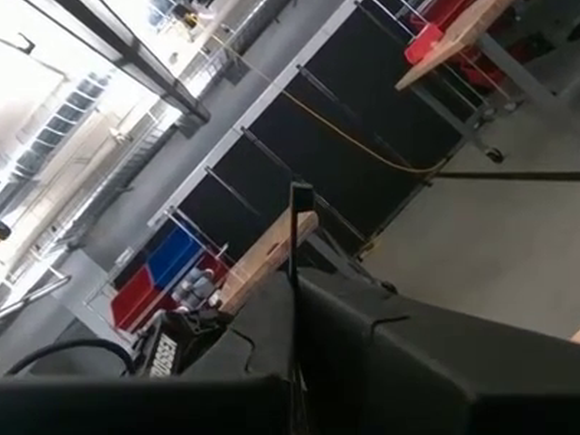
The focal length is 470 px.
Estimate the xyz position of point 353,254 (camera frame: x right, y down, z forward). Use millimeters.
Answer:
(578, 341, 4437)

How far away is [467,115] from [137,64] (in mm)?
2688

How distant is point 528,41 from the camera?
11.402 ft

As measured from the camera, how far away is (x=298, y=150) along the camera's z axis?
175.76 inches

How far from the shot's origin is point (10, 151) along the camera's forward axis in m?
3.399

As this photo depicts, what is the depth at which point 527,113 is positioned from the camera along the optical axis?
3.772m

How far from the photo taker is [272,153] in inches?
175.96

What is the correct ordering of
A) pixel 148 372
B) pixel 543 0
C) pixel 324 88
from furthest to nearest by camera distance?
pixel 324 88, pixel 543 0, pixel 148 372

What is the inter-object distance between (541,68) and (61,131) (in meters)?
3.428

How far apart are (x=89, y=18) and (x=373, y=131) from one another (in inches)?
117.32

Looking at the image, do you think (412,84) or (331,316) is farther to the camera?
(412,84)

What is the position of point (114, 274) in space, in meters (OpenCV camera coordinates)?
(-1.793, 0.579, 4.602)

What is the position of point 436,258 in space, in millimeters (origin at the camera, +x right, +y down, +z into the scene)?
(973, 273, 3227)

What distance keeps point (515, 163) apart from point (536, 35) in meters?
0.935

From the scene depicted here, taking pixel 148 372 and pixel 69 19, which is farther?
pixel 69 19

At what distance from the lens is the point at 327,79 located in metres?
4.438

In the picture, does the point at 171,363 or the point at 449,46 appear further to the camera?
the point at 449,46

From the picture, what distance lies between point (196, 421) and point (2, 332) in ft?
18.680

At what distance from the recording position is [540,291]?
7.130 feet

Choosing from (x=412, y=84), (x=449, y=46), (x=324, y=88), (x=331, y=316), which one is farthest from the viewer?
(x=324, y=88)

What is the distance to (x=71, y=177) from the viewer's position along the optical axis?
410.2 centimetres

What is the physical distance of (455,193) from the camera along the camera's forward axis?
3.804 m

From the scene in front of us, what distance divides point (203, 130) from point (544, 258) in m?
3.317
